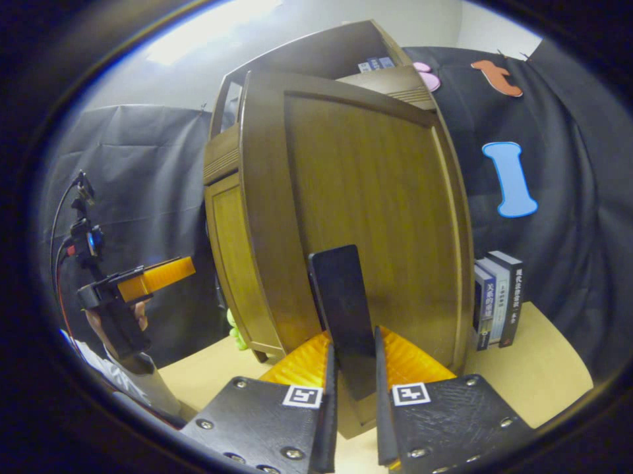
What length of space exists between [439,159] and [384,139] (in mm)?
105

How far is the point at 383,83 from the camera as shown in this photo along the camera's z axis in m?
0.28

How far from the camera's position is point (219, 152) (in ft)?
1.56

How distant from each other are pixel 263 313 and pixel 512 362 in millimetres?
632

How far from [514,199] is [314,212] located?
2.359 feet

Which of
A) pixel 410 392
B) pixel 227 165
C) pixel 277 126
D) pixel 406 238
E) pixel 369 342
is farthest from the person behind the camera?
pixel 227 165

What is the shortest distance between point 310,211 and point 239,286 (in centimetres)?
40.0

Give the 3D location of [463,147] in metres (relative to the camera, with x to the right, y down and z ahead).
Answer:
(0.481, -0.360, 0.527)

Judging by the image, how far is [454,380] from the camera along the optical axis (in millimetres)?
54

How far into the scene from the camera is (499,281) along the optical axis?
33.0 cm

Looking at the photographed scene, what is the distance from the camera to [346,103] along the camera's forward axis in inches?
7.32

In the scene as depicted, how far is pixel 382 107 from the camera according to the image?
203 mm

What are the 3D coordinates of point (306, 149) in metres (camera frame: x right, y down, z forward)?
(-0.011, -0.085, 0.168)

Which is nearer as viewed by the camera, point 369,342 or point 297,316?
point 369,342

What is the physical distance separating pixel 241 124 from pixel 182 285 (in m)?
1.01

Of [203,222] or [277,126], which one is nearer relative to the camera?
[277,126]

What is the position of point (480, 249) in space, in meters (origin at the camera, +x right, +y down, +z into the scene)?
(0.543, 0.044, 0.550)

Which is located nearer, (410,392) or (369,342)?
(410,392)

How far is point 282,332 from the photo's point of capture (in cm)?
14.7

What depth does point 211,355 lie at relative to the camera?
2.088 ft

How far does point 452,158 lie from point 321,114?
206 millimetres

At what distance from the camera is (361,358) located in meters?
0.12

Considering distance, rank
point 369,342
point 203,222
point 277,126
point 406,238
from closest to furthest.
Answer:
point 369,342 < point 277,126 < point 406,238 < point 203,222
